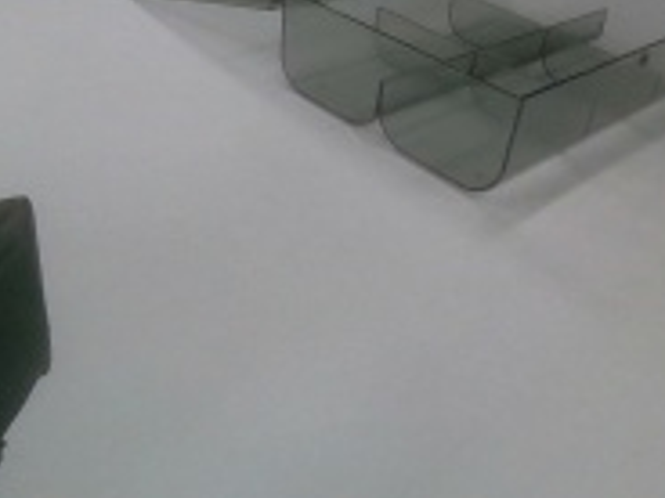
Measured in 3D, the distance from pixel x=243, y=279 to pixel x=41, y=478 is 3.2 inches.
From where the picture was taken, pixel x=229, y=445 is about 7.5 inches away.
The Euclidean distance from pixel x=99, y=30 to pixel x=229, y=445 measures 9.7 inches.
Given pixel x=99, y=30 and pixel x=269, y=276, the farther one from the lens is pixel x=99, y=30.
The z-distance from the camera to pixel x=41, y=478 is 7.0 inches.
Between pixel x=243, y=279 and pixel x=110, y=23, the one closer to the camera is pixel x=243, y=279.
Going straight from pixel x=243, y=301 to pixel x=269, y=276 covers 0.6 inches.
